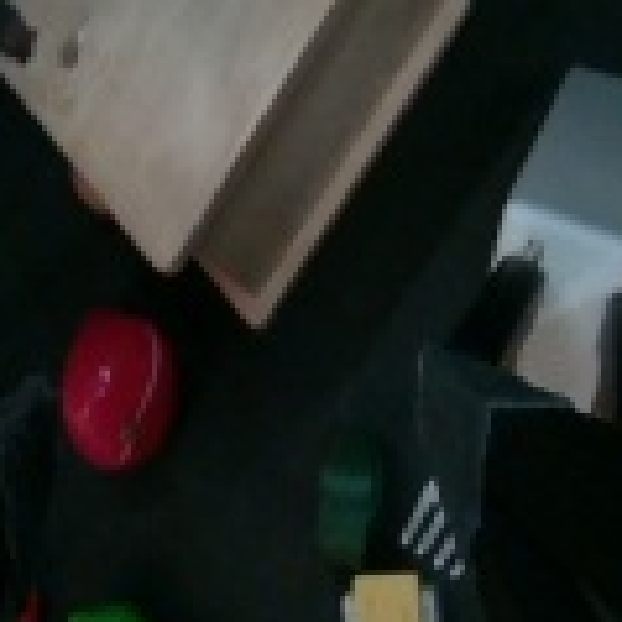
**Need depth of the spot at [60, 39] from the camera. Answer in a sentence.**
The camera is separated from the spot at [60, 39] by 30.2 centimeters.

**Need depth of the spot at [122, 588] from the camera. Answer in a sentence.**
The camera is separated from the spot at [122, 588] by 38.1 centimeters.

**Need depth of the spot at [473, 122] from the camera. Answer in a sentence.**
The camera is separated from the spot at [473, 122] by 36.8 centimeters.

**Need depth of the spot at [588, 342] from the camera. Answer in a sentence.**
The camera is separated from the spot at [588, 342] by 22.9 centimeters.

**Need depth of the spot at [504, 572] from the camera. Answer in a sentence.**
The camera is separated from the spot at [504, 572] by 12.4 centimeters.

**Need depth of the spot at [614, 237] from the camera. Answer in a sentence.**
The camera is separated from the spot at [614, 237] by 22.1 centimeters.

